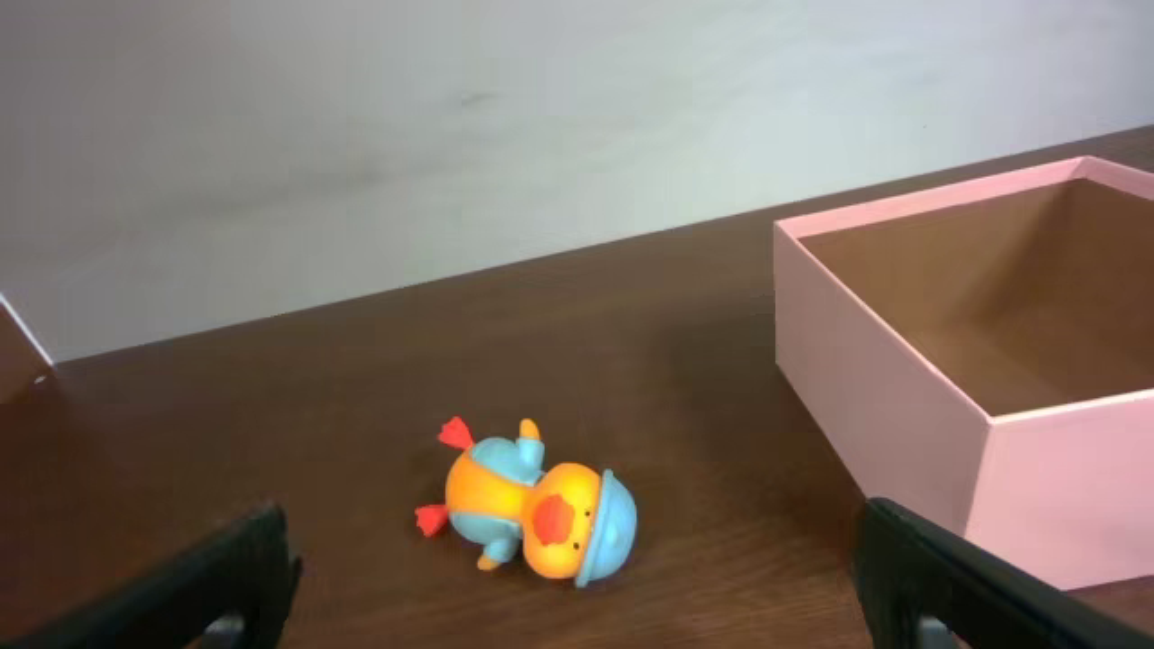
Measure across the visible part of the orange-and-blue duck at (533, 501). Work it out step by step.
Real size ≈ 9.7 cm
Endpoints: (447, 476), (634, 532)
Apparent size = √((634 − 447)² + (532 − 476)²) = 195 px
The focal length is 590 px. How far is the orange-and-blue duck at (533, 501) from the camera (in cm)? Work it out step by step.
Distance = focal length × real size / apparent size = 590 × 9.7 / 195 = 29.3 cm
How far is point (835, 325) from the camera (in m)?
0.284
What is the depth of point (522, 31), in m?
0.523
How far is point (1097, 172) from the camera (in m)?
0.322
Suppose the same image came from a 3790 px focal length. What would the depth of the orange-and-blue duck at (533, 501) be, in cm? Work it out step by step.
Distance = focal length × real size / apparent size = 3790 × 9.7 / 195 = 188.5 cm
